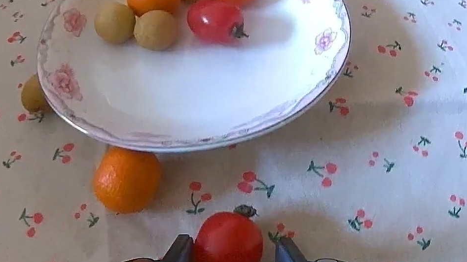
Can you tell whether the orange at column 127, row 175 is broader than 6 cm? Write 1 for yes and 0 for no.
0
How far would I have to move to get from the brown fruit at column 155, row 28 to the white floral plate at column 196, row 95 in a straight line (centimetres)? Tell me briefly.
roughly 4.8 cm
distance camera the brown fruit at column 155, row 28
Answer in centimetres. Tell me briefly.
Around 20.3 cm.
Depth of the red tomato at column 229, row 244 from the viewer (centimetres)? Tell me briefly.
Roughly 13.9 cm.
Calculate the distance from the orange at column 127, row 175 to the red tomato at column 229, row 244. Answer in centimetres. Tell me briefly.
5.6 cm
